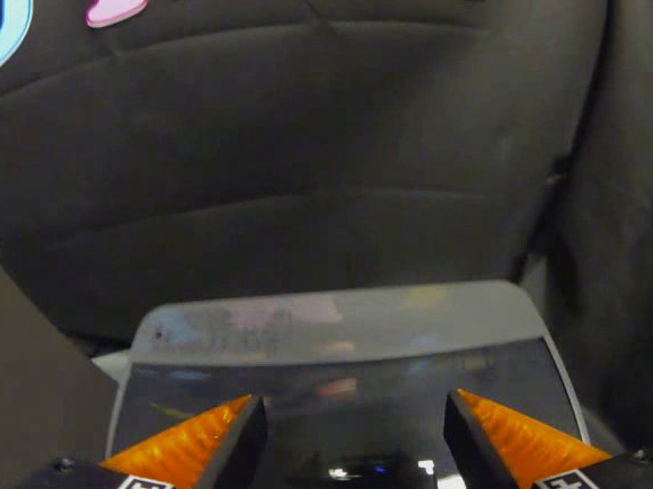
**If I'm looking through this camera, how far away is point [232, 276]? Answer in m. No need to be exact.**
about 0.78m

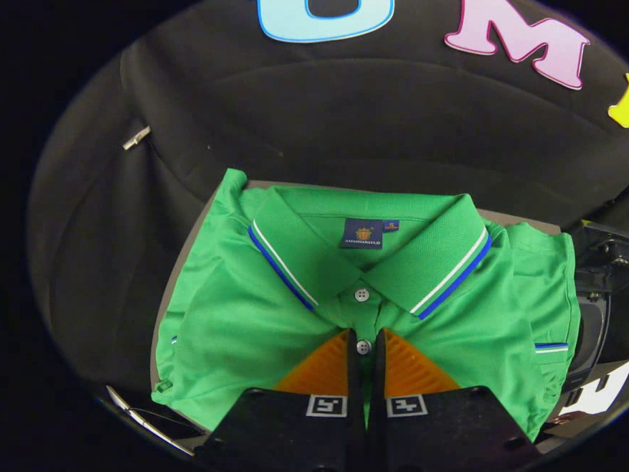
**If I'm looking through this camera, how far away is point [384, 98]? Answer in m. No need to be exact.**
about 0.46m

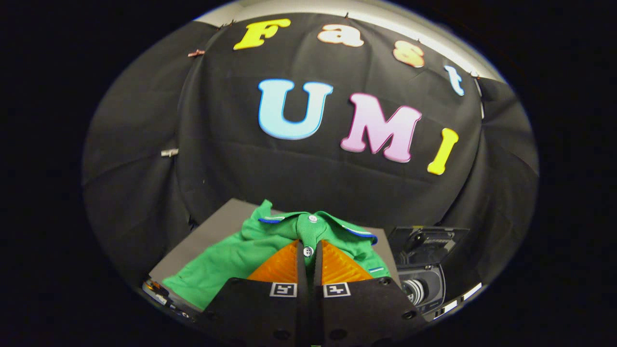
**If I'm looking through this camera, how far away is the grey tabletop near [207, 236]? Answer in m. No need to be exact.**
about 0.22m

